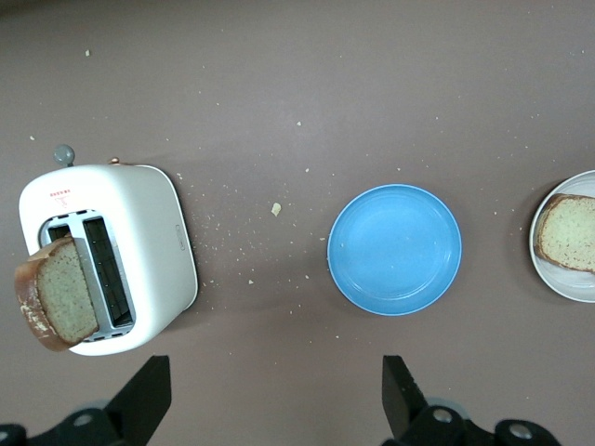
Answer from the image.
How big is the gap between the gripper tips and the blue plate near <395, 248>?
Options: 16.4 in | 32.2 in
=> 16.4 in
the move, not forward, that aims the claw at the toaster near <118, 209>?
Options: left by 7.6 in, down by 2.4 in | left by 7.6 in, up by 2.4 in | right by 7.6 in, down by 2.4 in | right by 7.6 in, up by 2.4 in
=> left by 7.6 in, up by 2.4 in
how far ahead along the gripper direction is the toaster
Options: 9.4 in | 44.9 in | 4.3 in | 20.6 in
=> 9.4 in
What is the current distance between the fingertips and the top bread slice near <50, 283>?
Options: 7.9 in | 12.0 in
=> 12.0 in
